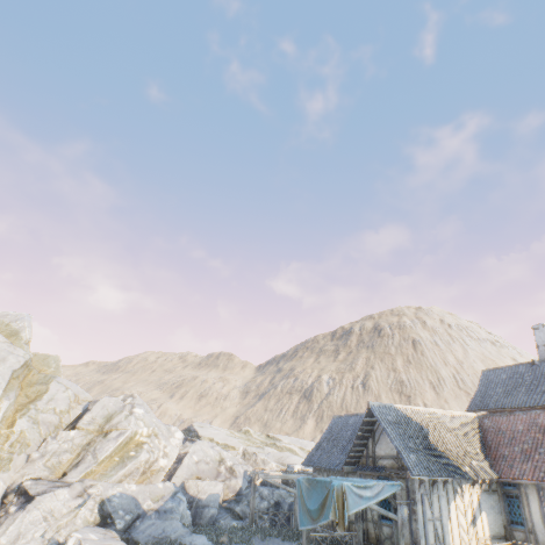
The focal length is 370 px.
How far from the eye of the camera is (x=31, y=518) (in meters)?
18.7

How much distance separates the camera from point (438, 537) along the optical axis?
1489cm

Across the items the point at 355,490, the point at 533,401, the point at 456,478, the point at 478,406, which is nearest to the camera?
the point at 355,490

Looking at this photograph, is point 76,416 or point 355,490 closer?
point 355,490

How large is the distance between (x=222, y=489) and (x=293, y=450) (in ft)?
49.6

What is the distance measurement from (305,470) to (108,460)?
529 inches

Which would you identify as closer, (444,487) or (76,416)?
(444,487)

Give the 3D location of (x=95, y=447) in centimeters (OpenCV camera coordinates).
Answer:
(-1046, 1053, 2347)

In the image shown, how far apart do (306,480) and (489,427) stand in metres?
10.7

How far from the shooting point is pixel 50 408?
2596 cm

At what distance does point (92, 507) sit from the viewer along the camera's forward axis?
20.0 meters

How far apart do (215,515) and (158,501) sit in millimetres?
4074

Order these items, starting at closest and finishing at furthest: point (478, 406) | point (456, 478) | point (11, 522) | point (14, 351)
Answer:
point (456, 478)
point (11, 522)
point (478, 406)
point (14, 351)

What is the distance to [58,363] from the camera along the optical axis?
33511 mm

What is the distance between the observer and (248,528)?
70.8 feet

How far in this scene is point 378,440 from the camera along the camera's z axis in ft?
59.9

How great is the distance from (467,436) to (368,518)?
6.57 metres

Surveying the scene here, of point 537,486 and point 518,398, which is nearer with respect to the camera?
point 537,486

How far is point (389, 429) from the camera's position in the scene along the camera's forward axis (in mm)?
17049

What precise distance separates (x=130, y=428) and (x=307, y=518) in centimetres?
1394

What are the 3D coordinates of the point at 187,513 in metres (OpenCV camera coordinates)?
(-4.47, 13.03, 20.91)

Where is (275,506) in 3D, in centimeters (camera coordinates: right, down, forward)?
(37, 1504, 2442)

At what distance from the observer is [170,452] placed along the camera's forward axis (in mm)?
25629
